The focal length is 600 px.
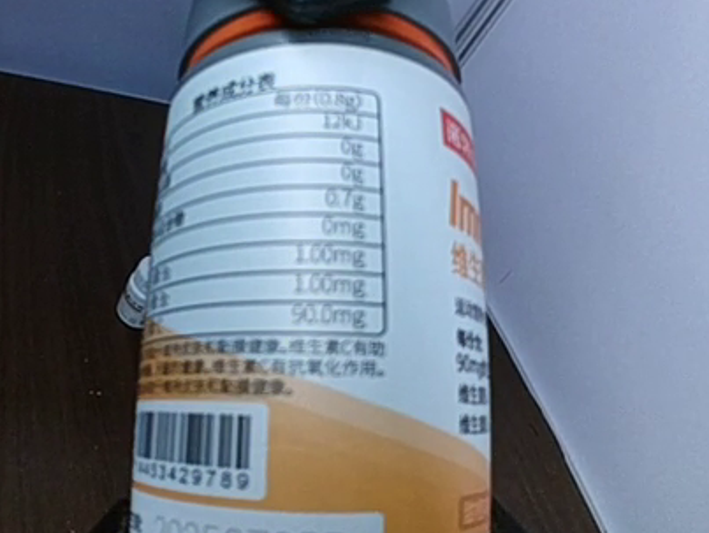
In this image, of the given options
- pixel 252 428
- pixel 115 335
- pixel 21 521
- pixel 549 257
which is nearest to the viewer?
pixel 252 428

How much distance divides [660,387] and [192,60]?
0.661 metres

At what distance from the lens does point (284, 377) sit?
0.213ft

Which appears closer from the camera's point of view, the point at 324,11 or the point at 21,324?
the point at 324,11

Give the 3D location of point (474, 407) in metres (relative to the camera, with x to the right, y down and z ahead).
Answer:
(0.015, 0.018, 0.075)

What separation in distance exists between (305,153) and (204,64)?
25 millimetres

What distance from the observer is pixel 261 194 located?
0.071m

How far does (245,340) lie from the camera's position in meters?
0.067

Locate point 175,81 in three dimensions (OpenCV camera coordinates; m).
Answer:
(-0.234, -0.240, 0.730)

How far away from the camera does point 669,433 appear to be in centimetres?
59.1

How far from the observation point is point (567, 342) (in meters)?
0.705

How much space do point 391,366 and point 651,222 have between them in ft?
2.162

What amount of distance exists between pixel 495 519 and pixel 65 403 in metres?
0.376

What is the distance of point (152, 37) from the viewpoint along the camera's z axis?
2.182 ft

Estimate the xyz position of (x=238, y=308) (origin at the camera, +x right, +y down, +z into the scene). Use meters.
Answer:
(-0.013, 0.005, 0.068)

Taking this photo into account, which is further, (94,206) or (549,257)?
(549,257)

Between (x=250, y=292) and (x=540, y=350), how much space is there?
2.358ft

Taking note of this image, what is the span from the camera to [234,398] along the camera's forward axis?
0.214 feet

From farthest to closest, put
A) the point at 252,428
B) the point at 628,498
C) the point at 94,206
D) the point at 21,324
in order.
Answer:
the point at 628,498, the point at 94,206, the point at 21,324, the point at 252,428

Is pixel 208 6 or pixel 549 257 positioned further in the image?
pixel 549 257

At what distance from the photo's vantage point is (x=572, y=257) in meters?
0.710

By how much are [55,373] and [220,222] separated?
385 millimetres

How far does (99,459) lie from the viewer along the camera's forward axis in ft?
1.215
